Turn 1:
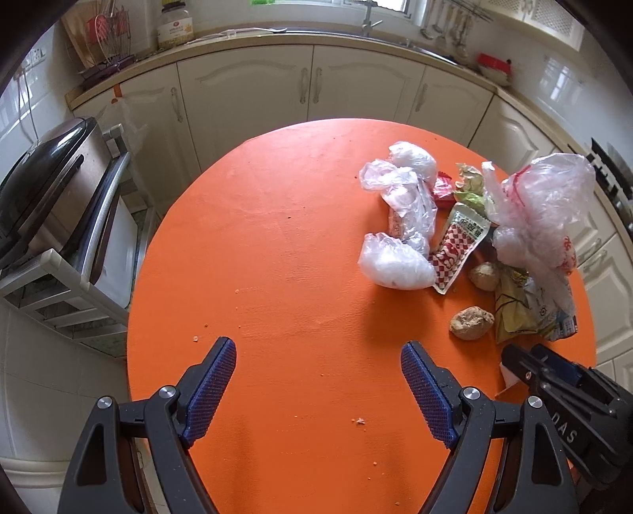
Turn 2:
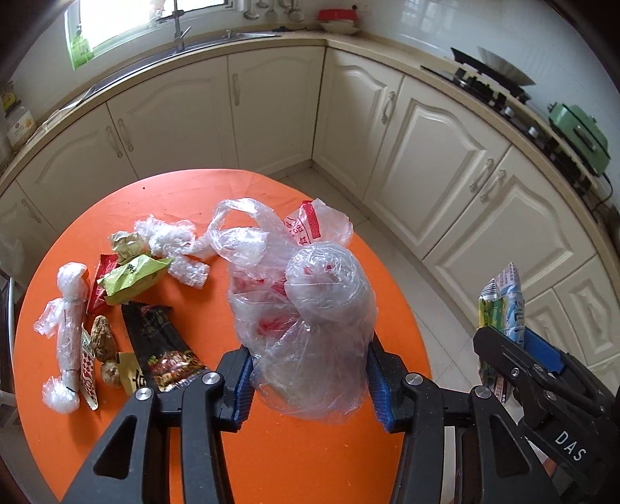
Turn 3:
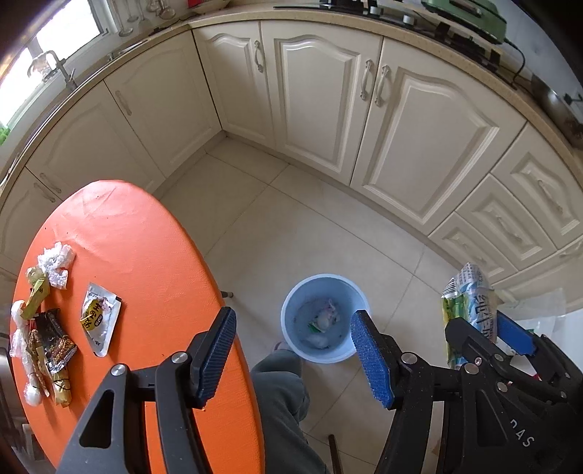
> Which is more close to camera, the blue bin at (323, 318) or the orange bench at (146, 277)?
orange bench
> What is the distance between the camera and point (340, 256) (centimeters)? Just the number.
89.1
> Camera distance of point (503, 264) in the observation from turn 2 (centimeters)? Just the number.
61.3
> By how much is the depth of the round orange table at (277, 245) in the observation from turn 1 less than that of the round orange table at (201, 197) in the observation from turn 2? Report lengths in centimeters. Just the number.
7.1
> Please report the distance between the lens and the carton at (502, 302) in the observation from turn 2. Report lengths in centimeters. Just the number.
10.3
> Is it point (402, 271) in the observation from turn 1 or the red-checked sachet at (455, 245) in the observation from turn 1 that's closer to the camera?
point (402, 271) in the observation from turn 1
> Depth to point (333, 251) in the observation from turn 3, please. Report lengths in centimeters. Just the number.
90.0
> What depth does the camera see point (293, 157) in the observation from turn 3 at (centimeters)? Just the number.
97.7
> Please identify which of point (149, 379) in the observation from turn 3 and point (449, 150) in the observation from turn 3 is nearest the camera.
point (149, 379) in the observation from turn 3
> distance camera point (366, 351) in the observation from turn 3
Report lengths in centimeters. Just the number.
9.2
